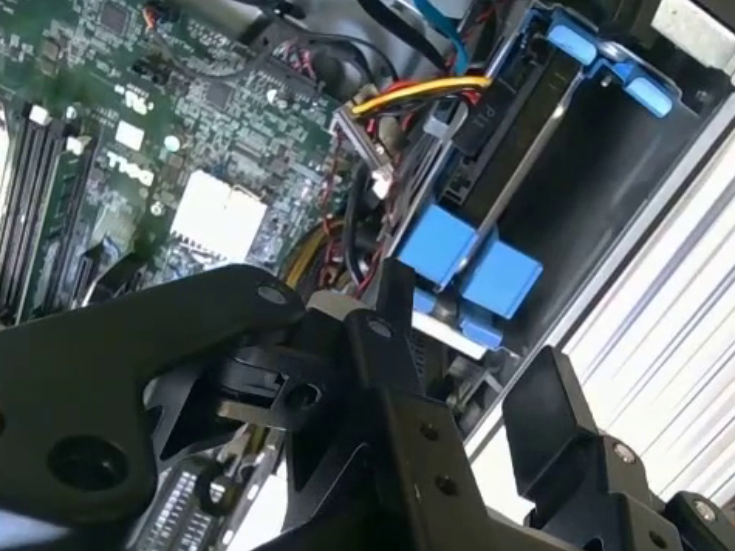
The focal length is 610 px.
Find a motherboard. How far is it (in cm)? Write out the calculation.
Location: (157, 169)
Edges: (3, 157), (342, 157)
Size in the image = 342 − 3 = 339 px
Physical size ≈ 19.2 cm
Depth = focal length × physical size / size in the image = 610 × 19.2 / 339 = 34.5 cm
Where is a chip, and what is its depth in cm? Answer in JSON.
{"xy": [112, 17], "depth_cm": 31.0}
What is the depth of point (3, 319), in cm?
38.4
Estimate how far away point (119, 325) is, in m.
0.082
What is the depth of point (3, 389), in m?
0.065
